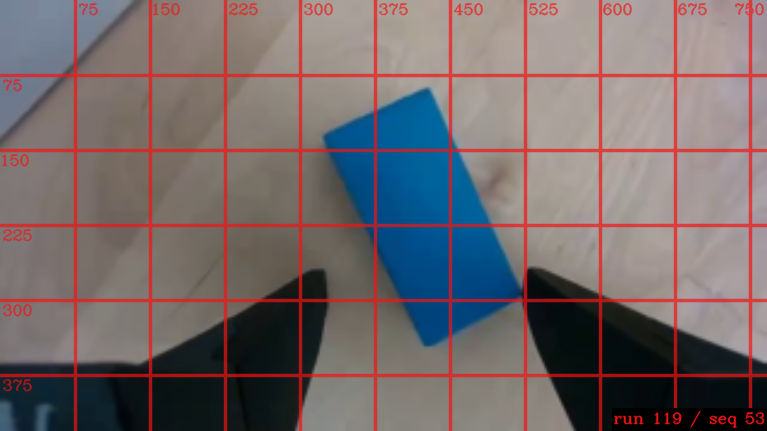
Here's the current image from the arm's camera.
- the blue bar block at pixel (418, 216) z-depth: 94 mm.
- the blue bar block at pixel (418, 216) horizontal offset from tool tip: Left by 2 mm.
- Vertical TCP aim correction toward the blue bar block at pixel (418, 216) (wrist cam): Up.
